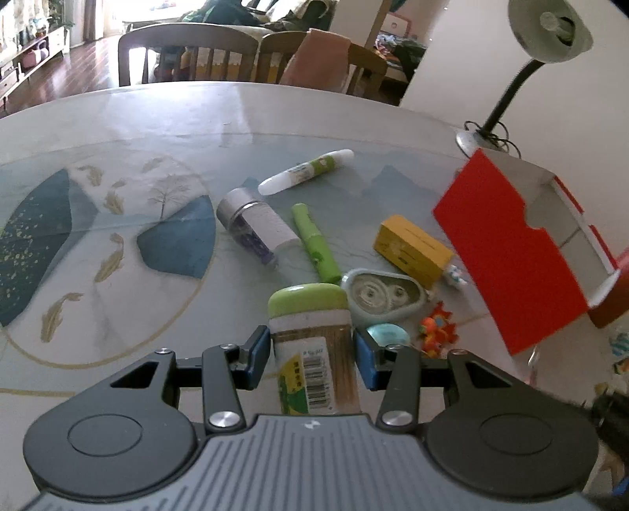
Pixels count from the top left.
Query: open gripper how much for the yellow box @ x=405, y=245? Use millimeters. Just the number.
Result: 41
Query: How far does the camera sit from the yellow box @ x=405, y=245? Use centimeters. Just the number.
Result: 24.8
